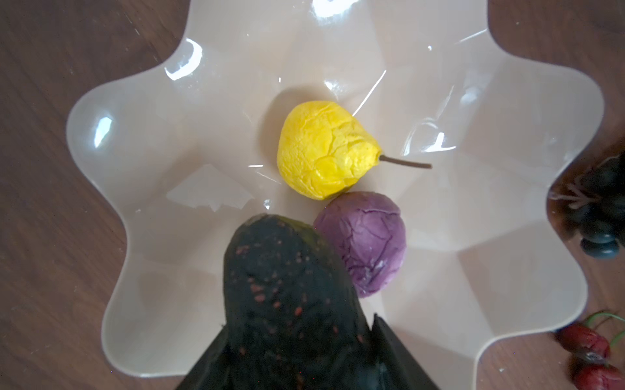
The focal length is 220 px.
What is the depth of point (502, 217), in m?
0.133
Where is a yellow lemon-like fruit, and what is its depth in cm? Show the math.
Position in the image: (328, 152)
Edges: (288, 115), (353, 184)
Size in the image = √((353 - 288)² + (184 - 115)²) = 95 px
Real size ≈ 5.2 cm
Distance = focal length × real size / size in the image = 220 × 5.2 / 95 = 12.0 cm
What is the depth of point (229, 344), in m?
0.066
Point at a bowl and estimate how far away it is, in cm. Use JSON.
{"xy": [174, 132], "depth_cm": 12.0}
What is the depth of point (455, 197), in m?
0.149
